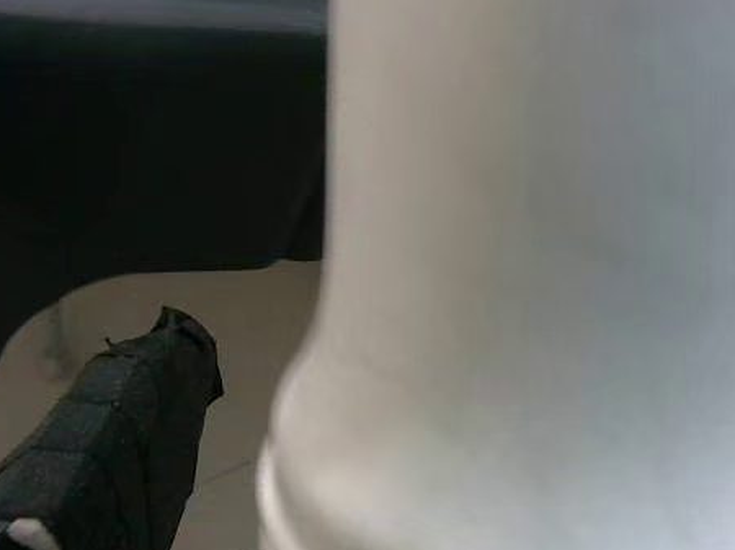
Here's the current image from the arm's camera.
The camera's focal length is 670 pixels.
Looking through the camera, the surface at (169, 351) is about 7.7 centimeters away.
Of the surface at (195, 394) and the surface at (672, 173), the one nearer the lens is the surface at (672, 173).
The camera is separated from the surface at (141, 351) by 7.6 centimeters.
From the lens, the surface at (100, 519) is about 6.6 centimeters away.
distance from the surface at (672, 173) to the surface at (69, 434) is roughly 6.2 centimeters
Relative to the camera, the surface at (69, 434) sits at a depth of 6.3 centimeters.
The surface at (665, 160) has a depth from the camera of 6.3 centimeters.
